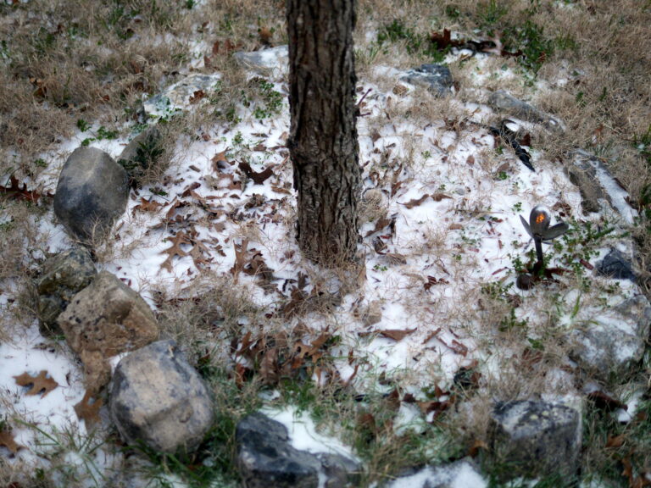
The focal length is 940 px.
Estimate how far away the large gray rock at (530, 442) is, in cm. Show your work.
Edge pixels: (490, 437), (581, 437)
Actual size ~ 18.5 cm
Apparent size = 581 - 490 = 91 px
Distance from the camera = focal length * actual size / apparent size = 940 * 18.5 / 91 = 191.1 cm
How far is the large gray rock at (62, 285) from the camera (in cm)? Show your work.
Edge pixels: (89, 250), (40, 329)
Actual size ~ 22.1 cm
Apparent size = sqrt((89 - 40)**2 + (329 - 250)**2) = 93 px
Distance from the camera = focal length * actual size / apparent size = 940 * 22.1 / 93 = 223.4 cm
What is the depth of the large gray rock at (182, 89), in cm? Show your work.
Edge pixels: (151, 111), (216, 73)
Actual size ~ 23.1 cm
Apparent size = sqrt((216 - 151)**2 + (111 - 73)**2) = 75 px
Distance from the camera = focal length * actual size / apparent size = 940 * 23.1 / 75 = 289.5 cm
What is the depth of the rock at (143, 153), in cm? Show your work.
Edge pixels: (159, 130), (126, 173)
Actual size ~ 15.6 cm
Apparent size = sqrt((159 - 126)**2 + (173 - 130)**2) = 54 px
Distance from the camera = focal length * actual size / apparent size = 940 * 15.6 / 54 = 271.6 cm
